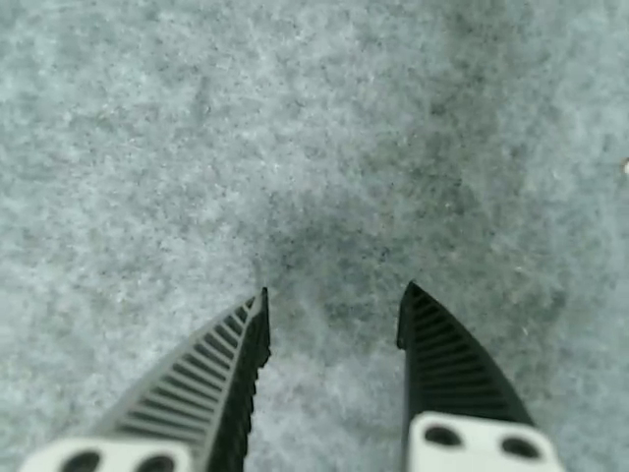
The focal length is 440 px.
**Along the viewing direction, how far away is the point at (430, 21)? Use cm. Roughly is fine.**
I'd estimate 14 centimetres.

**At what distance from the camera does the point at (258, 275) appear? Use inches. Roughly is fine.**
5 inches, roughly.

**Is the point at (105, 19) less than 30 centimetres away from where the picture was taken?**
Yes.

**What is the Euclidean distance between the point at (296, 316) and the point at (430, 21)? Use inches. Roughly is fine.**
Estimated: 4 inches.

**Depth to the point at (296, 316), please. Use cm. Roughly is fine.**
Roughly 14 centimetres from the viewpoint.

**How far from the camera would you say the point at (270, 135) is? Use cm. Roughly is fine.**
Maybe 13 centimetres.

